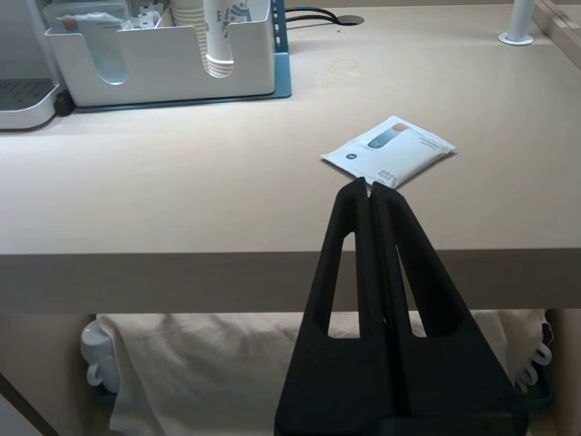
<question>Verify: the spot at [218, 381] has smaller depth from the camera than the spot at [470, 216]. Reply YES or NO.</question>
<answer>NO</answer>
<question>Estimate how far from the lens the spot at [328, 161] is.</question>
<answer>20.9 inches</answer>
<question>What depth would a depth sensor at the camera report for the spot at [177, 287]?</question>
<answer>18.8 inches</answer>
